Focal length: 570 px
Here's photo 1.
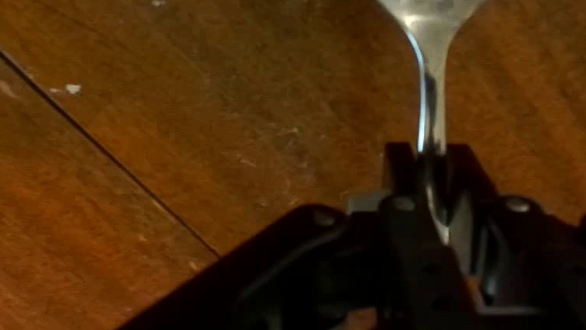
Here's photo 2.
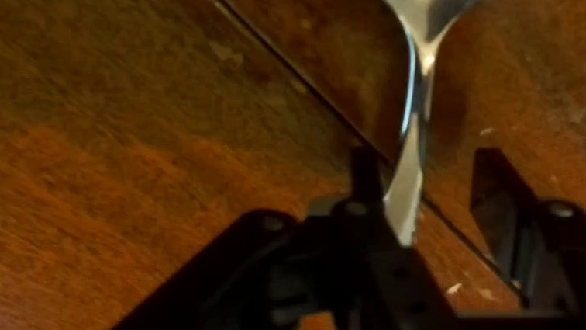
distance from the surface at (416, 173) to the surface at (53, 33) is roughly 0.108 m
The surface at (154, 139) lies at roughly 0.167 m from the camera.
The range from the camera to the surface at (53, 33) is 0.145 m.
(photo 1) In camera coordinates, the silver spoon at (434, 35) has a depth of 0.156 m.
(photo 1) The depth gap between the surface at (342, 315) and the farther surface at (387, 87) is 0.107 m.
